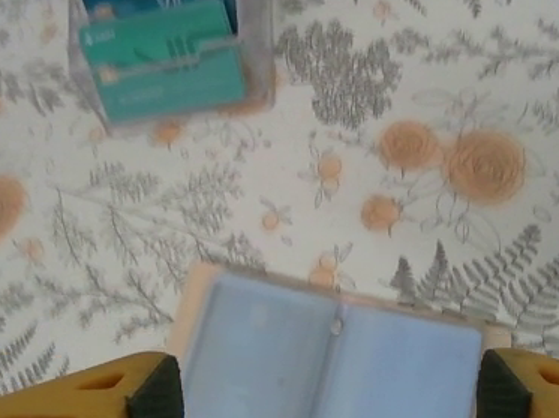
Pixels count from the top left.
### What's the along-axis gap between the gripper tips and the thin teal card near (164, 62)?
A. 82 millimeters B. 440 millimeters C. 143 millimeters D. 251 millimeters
D

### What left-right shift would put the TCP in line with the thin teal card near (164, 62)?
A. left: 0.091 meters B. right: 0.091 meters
A

